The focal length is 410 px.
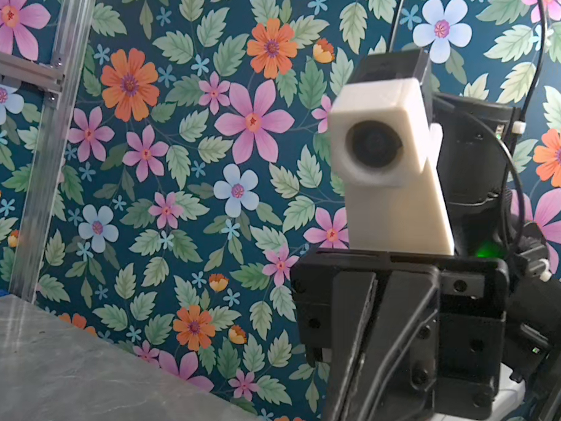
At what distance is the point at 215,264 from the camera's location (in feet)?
2.62

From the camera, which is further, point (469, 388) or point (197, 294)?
point (197, 294)

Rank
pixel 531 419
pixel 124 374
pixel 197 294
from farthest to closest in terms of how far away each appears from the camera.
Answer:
pixel 197 294
pixel 124 374
pixel 531 419

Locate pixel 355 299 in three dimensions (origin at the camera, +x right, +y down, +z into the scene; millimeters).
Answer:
(32, 36, 171)

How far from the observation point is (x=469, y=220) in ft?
0.80

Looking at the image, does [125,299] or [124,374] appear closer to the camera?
[124,374]

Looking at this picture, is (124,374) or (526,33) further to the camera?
(124,374)

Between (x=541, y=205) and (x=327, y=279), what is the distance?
584mm

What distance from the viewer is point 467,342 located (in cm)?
17.6

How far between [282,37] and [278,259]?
35.4 centimetres

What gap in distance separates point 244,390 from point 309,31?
623mm

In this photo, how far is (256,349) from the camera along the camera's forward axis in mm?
781

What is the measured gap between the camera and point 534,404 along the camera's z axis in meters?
0.62

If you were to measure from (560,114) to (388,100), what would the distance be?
24.19 inches

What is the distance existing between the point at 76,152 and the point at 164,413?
1.651 feet

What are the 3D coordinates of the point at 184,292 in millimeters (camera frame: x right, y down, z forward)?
(-184, 155, 820)

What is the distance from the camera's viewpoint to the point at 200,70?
0.79 m

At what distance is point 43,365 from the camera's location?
0.68 metres

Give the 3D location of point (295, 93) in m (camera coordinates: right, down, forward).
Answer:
(0.030, -0.182, 0.737)

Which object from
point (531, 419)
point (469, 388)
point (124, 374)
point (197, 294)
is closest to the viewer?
point (469, 388)

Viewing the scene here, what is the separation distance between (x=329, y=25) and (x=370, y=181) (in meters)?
0.61

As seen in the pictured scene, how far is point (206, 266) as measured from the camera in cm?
80.4

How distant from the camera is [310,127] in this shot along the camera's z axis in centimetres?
73.2
